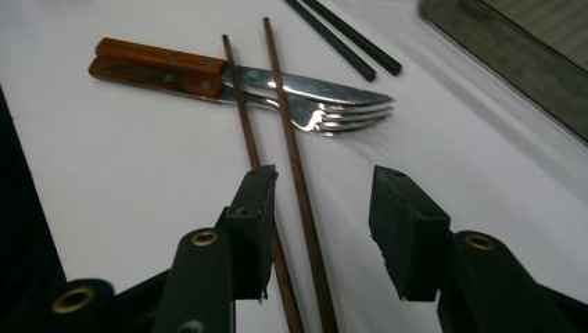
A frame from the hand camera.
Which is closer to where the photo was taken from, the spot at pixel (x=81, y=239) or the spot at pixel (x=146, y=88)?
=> The spot at pixel (x=81, y=239).
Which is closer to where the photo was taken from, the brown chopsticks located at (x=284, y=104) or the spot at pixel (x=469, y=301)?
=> The spot at pixel (x=469, y=301).
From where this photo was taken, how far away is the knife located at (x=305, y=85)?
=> 19.0 cm.
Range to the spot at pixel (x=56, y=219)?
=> 16.7 cm.
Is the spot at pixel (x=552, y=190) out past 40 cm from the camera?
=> No.
